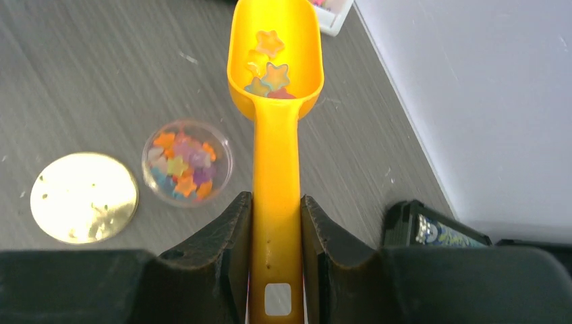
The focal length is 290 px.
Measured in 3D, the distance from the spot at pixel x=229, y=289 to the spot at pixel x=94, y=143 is 27.8 centimetres.
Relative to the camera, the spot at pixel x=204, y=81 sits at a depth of 35.3 centimetres.
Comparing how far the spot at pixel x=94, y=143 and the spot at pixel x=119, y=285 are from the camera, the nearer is the spot at pixel x=119, y=285.
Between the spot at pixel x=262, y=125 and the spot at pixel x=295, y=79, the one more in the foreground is the spot at pixel x=262, y=125.
